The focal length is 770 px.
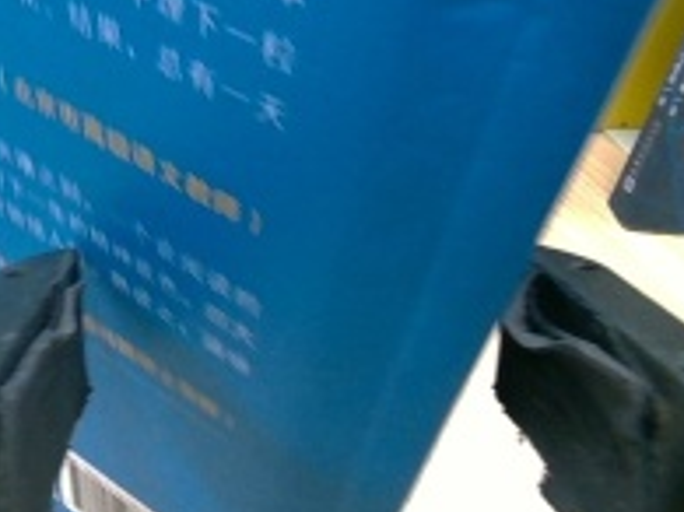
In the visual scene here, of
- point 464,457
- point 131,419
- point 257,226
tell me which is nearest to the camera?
point 257,226

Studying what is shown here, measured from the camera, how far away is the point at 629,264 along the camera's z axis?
278 mm

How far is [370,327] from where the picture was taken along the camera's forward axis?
7.8 centimetres

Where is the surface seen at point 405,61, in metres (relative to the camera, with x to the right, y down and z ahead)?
(0.006, -0.020, 0.078)

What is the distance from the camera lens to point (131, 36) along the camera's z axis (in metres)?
0.096

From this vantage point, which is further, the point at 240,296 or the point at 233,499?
the point at 233,499

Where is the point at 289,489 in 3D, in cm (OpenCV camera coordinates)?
(-0.9, 3.7, 12.0)

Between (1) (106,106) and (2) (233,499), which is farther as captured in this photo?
(2) (233,499)

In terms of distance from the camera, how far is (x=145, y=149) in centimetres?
10.3

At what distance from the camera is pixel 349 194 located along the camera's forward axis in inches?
3.51

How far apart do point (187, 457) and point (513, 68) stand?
0.089 meters

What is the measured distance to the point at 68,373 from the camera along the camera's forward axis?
8.4cm

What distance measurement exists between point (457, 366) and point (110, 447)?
3.35 inches

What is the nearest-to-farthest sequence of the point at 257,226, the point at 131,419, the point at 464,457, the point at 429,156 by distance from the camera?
the point at 429,156
the point at 257,226
the point at 131,419
the point at 464,457

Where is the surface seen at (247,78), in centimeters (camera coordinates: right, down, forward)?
(-1.1, -2.1, 9.0)

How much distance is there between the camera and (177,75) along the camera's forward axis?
95 mm

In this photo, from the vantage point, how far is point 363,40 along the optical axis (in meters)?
0.080

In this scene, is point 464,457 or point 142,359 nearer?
point 142,359

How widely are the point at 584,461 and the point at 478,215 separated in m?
0.033

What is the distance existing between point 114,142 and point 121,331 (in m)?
0.027

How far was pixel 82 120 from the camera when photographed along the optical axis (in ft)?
0.355

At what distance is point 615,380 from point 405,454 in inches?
0.90

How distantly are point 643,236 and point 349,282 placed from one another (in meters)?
0.235
